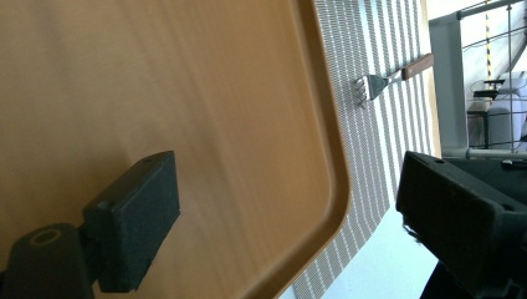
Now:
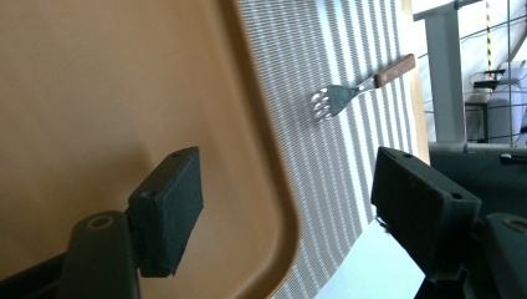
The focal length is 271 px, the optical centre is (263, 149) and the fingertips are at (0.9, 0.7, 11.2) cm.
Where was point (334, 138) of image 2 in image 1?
[370, 121]
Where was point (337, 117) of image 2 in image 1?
[372, 103]
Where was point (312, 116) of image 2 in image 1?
[354, 99]
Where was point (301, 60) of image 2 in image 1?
[348, 51]
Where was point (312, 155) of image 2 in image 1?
[354, 132]
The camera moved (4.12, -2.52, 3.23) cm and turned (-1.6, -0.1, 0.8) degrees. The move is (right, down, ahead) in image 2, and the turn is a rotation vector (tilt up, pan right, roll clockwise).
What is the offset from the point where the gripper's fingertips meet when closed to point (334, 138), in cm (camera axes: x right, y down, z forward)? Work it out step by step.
Match in image 1: (370, 121)
Lens distortion: small
Corrected for the turn = (370, 121) rotated by (1.6, 0.1, -0.8) degrees = (370, 112)
Shift in x = 370 - 334 = 36 px
Pixels from centre = 370 - 263 = 107 px
Depth = (focal length · move right - pixels from centre · move ahead) / shift = (271 · 4.12 - 107 · 3.23) / 36 = (1116.52 - 345.61) / 36 = 770.91 / 36 = 21.4 cm
Right of the camera = (x - centre x) · depth / focal length = (334 - 263) · 21.4 / 271 = 5.6 cm
Down from the camera = (y - centre y) · depth / focal length = (138 - 149) · 21.4 / 271 = -0.9 cm
From the fingertips = (right, down, depth) - fingertips = (5.6, -0.9, 21.4) - (0.9, 0.7, 11.2) = (4.7, -1.6, 10.2) cm
Between the fingers? no
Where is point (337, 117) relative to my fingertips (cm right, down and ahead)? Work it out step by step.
Match in image 1: (372, 103)
Lens distortion: small
Corrected for the turn = (372, 103) rotated by (1.6, 0.1, -0.8) degrees = (372, 94)
Shift in x = 372 - 337 = 35 px
Pixels from centre = 372 - 263 = 109 px
Depth = (focal length · move right - pixels from centre · move ahead) / shift = (271 · 4.12 - 109 · 3.23) / 35 = (1116.52 - 352.07) / 35 = 764.45 / 35 = 21.8 cm
Right of the camera = (x - centre x) · depth / focal length = (337 - 263) · 21.8 / 271 = 6.0 cm
Down from the camera = (y - centre y) · depth / focal length = (117 - 149) · 21.8 / 271 = -2.6 cm
From the fingertips = (right, down, depth) - fingertips = (6.0, -2.6, 21.8) - (0.9, 0.7, 11.2) = (5.1, -3.3, 10.6) cm
Between the fingers? no
